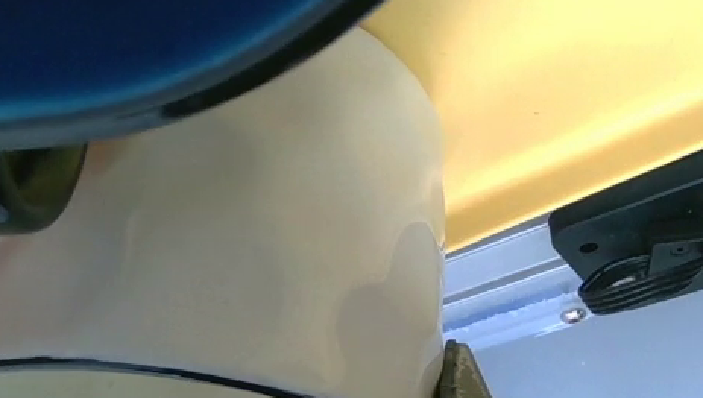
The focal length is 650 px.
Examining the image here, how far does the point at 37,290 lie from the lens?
3.72 inches

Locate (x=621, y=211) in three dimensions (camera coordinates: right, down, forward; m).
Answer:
(0.085, 0.004, 0.196)

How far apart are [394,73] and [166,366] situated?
80 millimetres

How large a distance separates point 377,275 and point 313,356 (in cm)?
2.0

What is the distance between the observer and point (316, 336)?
91 mm

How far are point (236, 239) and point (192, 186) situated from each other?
0.011 metres

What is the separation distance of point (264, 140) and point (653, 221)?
0.482 feet

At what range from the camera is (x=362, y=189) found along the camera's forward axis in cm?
11.1

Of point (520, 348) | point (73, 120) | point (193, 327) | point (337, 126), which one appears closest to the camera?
point (73, 120)

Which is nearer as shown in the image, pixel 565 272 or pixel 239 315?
pixel 239 315

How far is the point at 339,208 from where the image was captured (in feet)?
0.346

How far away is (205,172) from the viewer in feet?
0.332

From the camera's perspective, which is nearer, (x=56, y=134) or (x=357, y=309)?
(x=56, y=134)

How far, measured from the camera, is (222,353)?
8.5cm

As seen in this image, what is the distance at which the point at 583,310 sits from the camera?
24.6cm

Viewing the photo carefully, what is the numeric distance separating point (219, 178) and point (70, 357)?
31mm

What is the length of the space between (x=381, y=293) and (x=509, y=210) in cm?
9.8

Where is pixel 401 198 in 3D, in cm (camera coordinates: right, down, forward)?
(0.9, 0.0, 12.0)

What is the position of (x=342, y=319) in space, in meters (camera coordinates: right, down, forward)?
(-0.001, 0.018, 0.095)

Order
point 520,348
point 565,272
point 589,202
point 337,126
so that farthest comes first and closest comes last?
point 520,348 → point 565,272 → point 589,202 → point 337,126

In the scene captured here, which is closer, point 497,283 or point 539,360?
point 497,283

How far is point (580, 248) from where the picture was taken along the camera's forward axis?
21.2 centimetres

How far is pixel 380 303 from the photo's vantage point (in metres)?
0.102
